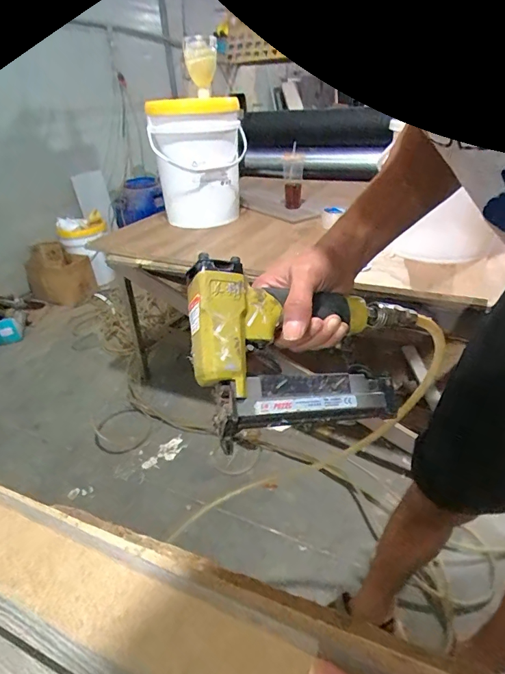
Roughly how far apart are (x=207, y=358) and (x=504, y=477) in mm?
442

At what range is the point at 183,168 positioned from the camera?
1.253 meters

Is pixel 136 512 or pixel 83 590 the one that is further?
pixel 136 512

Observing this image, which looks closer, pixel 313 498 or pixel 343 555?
pixel 343 555

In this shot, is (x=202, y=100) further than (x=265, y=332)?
Yes

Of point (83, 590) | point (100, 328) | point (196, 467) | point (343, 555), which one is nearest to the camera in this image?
point (83, 590)

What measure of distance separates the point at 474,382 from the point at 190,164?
1076 millimetres

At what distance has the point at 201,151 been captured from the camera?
1.273 metres

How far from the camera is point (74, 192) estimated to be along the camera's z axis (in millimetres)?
2525

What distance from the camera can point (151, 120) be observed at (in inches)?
47.93

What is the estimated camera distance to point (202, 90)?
121.3 cm

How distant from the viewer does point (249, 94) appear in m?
2.367

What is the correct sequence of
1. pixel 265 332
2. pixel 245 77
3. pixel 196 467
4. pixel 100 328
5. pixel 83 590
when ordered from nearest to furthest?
pixel 83 590
pixel 265 332
pixel 196 467
pixel 100 328
pixel 245 77

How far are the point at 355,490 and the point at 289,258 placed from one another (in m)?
0.689

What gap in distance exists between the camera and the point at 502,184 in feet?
0.792

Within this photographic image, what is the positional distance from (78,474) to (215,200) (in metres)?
1.040

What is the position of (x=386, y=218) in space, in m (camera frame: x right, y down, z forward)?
(0.133, -0.117, 0.390)

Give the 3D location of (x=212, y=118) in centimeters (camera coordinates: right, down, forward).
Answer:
(-13.0, -70.6, 127.8)

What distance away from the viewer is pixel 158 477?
51.08 inches

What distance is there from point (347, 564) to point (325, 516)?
0.436ft

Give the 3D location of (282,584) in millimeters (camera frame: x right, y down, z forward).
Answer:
(76, 617, 985)

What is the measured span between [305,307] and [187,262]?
91.3 cm

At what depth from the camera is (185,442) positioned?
138.0cm
